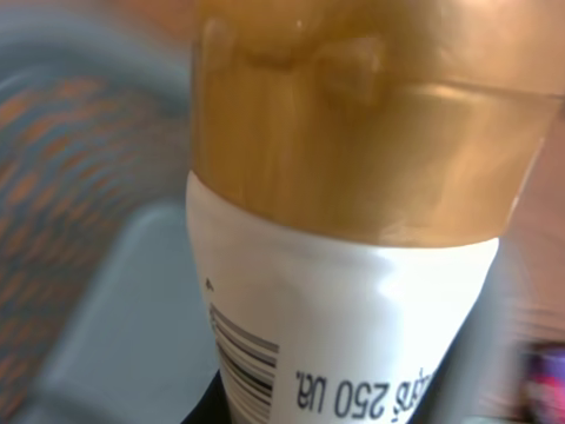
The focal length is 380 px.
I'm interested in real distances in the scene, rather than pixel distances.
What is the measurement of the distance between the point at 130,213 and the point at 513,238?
45.4 centimetres

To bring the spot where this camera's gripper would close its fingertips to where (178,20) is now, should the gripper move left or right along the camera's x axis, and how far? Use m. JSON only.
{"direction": "left", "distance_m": 0.137}

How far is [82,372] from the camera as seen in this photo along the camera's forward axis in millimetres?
401

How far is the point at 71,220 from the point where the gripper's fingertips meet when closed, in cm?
28.9

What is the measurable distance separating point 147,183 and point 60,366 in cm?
21.5

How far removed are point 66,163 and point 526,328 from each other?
0.507 metres

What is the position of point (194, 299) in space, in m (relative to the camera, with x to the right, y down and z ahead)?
(-0.096, 0.096, 0.421)

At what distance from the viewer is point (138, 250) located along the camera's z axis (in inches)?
16.73

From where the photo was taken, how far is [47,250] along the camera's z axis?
0.314 metres

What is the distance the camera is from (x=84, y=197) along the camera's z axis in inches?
12.60

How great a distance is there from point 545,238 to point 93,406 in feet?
1.823

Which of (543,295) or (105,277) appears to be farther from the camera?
(543,295)

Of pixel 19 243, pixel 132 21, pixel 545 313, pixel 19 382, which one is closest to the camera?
pixel 19 243

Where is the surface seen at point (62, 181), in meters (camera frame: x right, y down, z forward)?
(-0.163, -0.022, 0.286)

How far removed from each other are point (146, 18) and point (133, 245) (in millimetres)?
299

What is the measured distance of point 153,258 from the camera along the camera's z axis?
42.5 centimetres

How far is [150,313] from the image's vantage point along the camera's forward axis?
416 mm

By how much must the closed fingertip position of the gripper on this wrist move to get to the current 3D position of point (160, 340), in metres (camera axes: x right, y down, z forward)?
(-0.132, 0.104, 0.317)

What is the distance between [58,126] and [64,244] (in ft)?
0.405

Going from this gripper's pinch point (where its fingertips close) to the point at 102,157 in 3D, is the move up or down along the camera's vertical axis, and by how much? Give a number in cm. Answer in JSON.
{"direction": "up", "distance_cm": 7.7}

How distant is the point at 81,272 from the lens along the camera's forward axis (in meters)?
0.383

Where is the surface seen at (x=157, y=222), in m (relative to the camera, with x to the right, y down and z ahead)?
(-0.140, 0.011, 0.430)

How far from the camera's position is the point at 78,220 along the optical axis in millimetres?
332

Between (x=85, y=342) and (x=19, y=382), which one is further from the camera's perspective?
(x=85, y=342)

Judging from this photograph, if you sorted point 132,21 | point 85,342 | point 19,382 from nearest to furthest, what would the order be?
1. point 19,382
2. point 85,342
3. point 132,21

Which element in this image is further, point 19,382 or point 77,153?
point 19,382

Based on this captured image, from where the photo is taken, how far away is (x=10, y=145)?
0.748 feet
